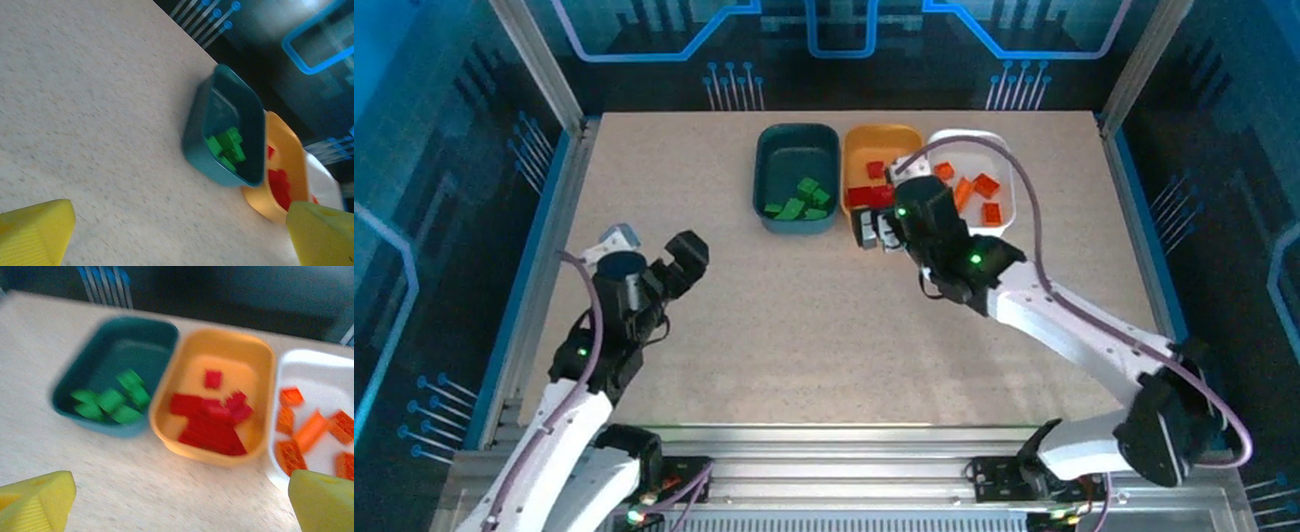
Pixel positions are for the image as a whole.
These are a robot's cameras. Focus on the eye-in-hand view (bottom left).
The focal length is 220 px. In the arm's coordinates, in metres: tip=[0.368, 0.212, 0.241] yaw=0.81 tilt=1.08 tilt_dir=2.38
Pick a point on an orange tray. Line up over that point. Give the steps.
Orange tray: at (240, 365)
Spot straight below the gripper: (179, 531)
Error right in the image ≈ 0.124 m
Error up in the image ≈ 0.282 m
Image right, in the arm's axes = (cos(yaw), sin(yaw)) = (cos(0.81), sin(0.81)) = (0.689, 0.724)
Image up, in the arm's axes = (-sin(yaw), cos(yaw)) = (-0.724, 0.689)
Move = error right × image right + error up × image up = 0.124 × (0.689, 0.724) + 0.282 × (-0.724, 0.689) = (-0.119, 0.284) m
Goal = tip + move = (0.368, 0.212) + (-0.119, 0.284) = (0.249, 0.496) m
Distance to move = √((-0.119)² + 0.284²) = 0.308 m
Lined up to begin with (within 0.02 m)? 0.308 ≥ 0.02, so no
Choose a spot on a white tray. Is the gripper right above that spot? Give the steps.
White tray: at (315, 372)
Spot straight below the gripper: (179, 531)
Error right in the image ≈ 0.240 m
Error up in the image ≈ 0.235 m
Image right, in the arm's axes = (cos(yaw), sin(yaw)) = (cos(0.81), sin(0.81)) = (0.689, 0.724)
Image up, in the arm's axes = (-sin(yaw), cos(yaw)) = (-0.724, 0.689)
Move = error right × image right + error up × image up = 0.240 × (0.689, 0.724) + 0.235 × (-0.724, 0.689) = (-0.005, 0.336) m
Goal = tip + move = (0.368, 0.212) + (-0.005, 0.336) = (0.363, 0.548) m
Distance to move = √((-0.005)² + 0.336²) = 0.336 m
Lined up (within 0.02 m)? 0.336 ≥ 0.02, so no
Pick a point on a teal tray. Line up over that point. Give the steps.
Teal tray: at (111, 328)
Spot straight below the gripper: (179, 531)
Error right in the image ≈ -0.136 m
Error up in the image ≈ 0.350 m
Image right, in the arm's axes = (cos(yaw), sin(yaw)) = (cos(0.81), sin(0.81)) = (0.689, 0.724)
Image up, in the arm's axes = (-sin(yaw), cos(yaw)) = (-0.724, 0.689)
Move = error right × image right + error up × image up = -0.136 × (0.689, 0.724) + 0.350 × (-0.724, 0.689) = (-0.347, 0.143) m
Goal = tip + move = (0.368, 0.212) + (-0.347, 0.143) = (0.021, 0.355) m
Distance to move = √((-0.347)² + 0.143²) = 0.375 m
Lined up to begin with (within 0.02 m)? 0.375 ≥ 0.02, so no
